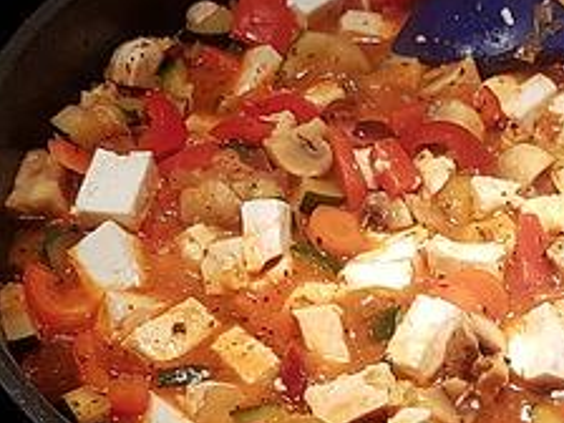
In this image, the depth of the feta cheese cube at (353, 396) is roughly 59 centimeters.
Between pixel (250, 46) and pixel (232, 368), the nearer to the camera turns out to be pixel (232, 368).
From where the picture was taken, the pan-fried vegetable mixture is about 63 centimeters away.
In camera coordinates, the spatula head has a depth of 69 centimeters.
Pixel (532, 351) lies at roughly 60 centimeters from the camera.
Seen from the camera, pixel (132, 315) lies at a depth of 62 centimeters.
